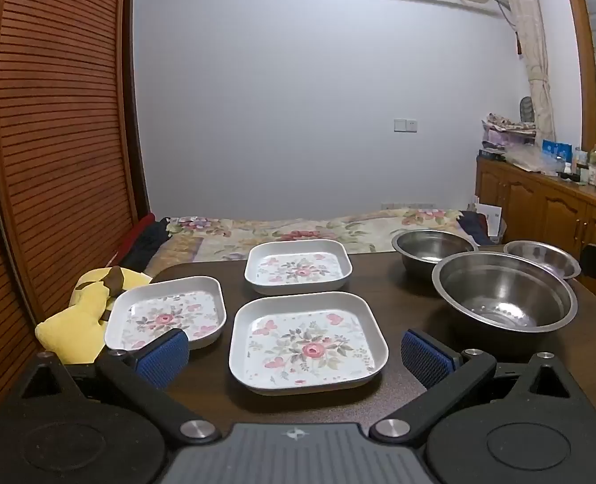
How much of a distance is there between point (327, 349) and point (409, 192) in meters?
2.130

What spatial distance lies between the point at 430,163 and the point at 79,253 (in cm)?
215.9

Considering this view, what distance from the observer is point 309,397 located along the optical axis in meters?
0.270

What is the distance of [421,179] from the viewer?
7.300ft

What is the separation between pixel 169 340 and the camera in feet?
0.382

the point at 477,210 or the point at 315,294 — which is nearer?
the point at 315,294

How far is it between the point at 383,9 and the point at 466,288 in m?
2.215

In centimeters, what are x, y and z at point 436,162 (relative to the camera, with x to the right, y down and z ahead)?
(98.0, -57.2, 217.6)

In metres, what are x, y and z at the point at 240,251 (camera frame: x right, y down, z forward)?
(-0.220, 0.034, 1.264)

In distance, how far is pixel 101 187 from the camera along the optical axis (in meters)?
1.037

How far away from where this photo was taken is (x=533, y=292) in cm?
32.4

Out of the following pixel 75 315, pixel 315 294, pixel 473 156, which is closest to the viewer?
pixel 315 294

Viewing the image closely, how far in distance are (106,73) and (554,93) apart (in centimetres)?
250.5

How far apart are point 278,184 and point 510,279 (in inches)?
78.17

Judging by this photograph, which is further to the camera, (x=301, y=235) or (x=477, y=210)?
(x=477, y=210)

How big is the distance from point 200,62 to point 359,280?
2.094m

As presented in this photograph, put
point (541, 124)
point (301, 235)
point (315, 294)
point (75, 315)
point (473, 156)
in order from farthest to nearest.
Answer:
point (473, 156), point (541, 124), point (301, 235), point (75, 315), point (315, 294)

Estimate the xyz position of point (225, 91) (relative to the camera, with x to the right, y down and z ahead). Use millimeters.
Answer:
(-482, -1007, 2023)

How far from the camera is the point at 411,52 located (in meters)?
1.908

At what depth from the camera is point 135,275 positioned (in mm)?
675

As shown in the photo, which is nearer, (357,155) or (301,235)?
(301,235)

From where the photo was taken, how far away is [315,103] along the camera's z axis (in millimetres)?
2057

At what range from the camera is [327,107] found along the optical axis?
2.065 meters
